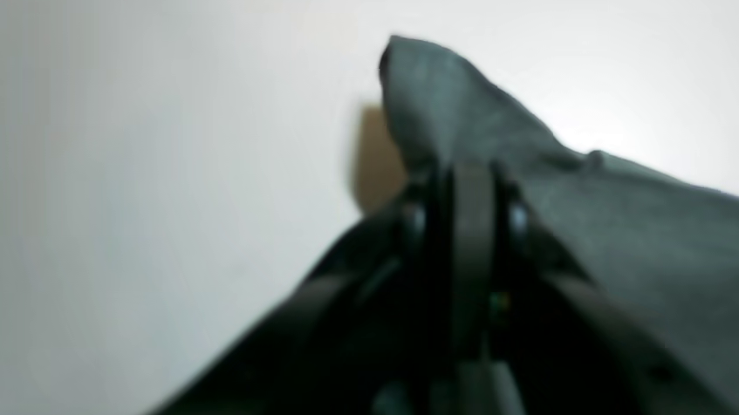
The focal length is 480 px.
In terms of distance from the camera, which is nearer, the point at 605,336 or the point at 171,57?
the point at 605,336

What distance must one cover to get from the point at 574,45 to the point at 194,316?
0.506 ft

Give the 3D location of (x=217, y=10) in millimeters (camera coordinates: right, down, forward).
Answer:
(-55, -74, 191)

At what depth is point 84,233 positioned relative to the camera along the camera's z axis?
0.17 metres

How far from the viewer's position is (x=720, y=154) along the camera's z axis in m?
0.14

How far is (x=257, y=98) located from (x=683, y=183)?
14.5 centimetres

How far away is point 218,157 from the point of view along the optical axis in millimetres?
170

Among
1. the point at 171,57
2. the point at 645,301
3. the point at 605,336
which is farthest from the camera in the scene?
the point at 171,57

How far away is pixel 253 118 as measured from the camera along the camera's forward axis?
173 mm

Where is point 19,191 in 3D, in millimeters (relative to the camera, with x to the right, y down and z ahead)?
(-114, -5, 178)

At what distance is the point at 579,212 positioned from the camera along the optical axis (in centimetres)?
14.0

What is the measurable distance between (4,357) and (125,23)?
0.396 ft

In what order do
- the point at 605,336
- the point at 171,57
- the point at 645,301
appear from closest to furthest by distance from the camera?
the point at 605,336, the point at 645,301, the point at 171,57

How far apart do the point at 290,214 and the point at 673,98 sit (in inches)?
5.28

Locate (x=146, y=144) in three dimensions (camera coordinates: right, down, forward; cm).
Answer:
(-7.4, -2.1, 17.6)

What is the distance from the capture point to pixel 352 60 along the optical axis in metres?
0.17

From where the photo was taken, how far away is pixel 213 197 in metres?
0.17

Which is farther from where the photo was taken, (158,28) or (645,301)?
(158,28)

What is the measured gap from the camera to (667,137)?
0.471 ft

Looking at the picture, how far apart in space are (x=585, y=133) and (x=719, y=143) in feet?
0.14

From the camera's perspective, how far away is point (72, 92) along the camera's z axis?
189 millimetres

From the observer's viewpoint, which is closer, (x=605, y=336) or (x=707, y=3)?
(x=605, y=336)

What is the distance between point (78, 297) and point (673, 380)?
166 millimetres
